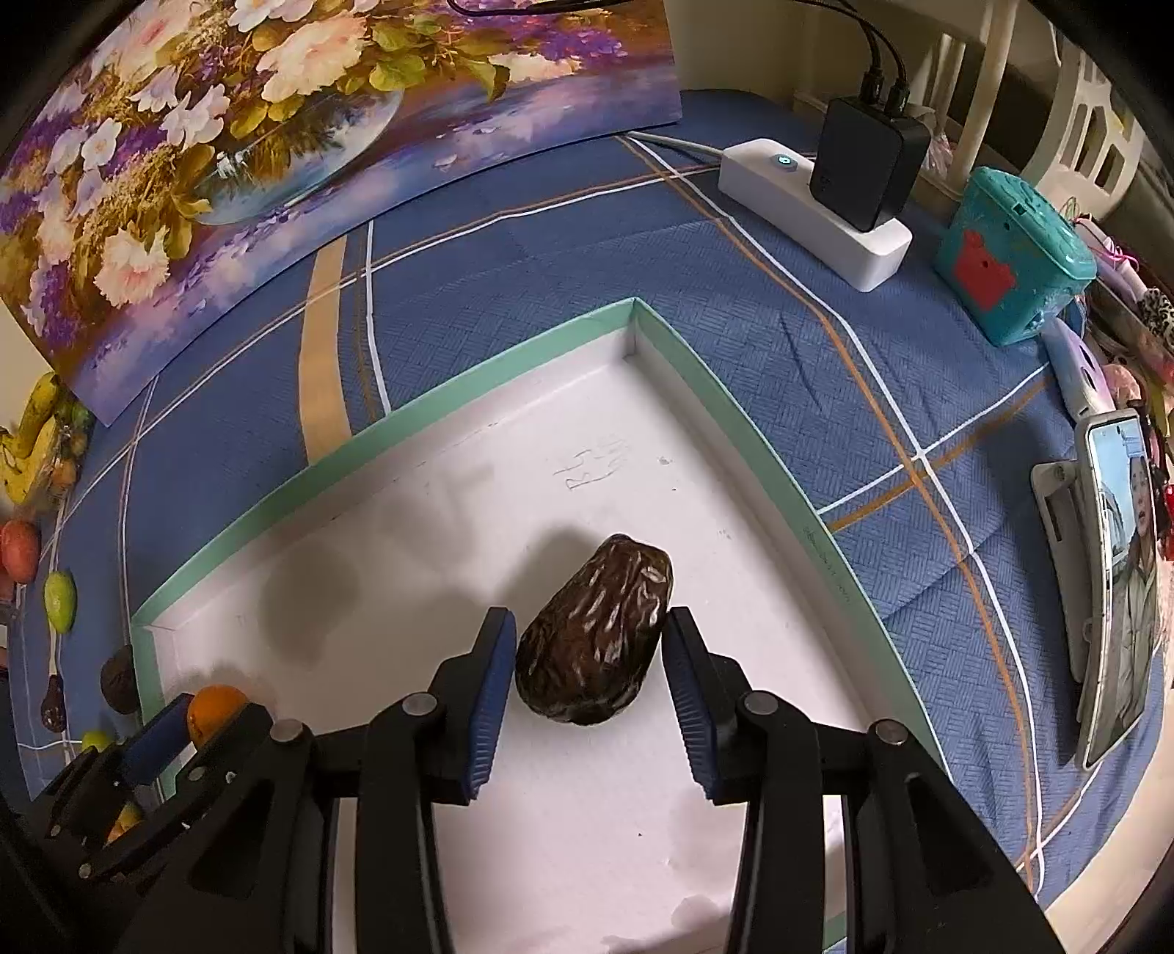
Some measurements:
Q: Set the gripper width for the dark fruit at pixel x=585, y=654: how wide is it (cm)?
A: approximately 3.1 centimetres
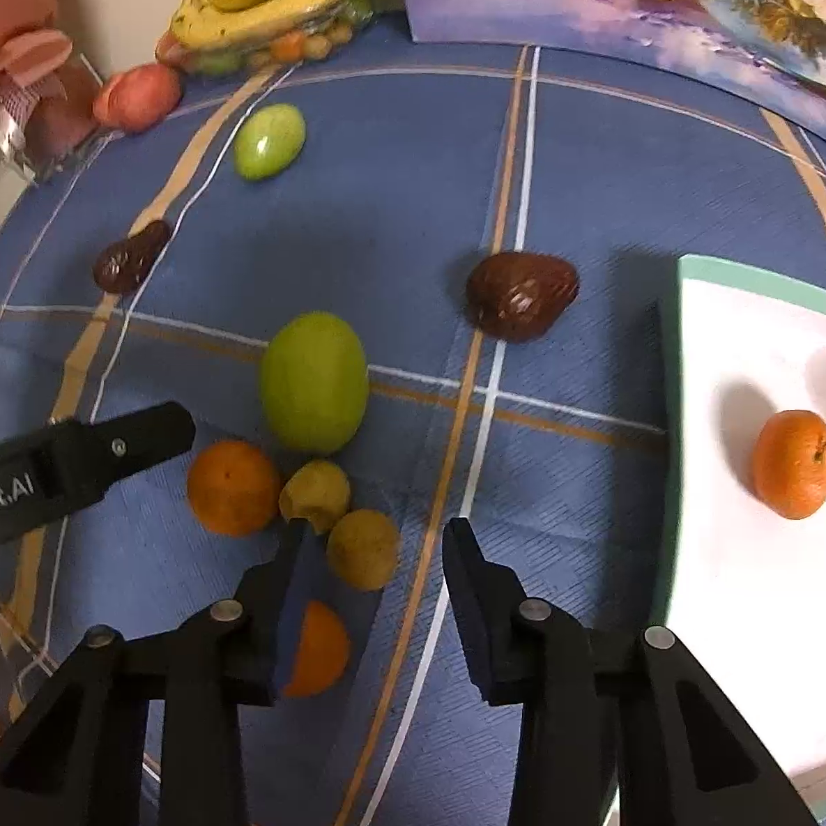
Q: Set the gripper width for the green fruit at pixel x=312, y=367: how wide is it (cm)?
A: approximately 3.6 centimetres
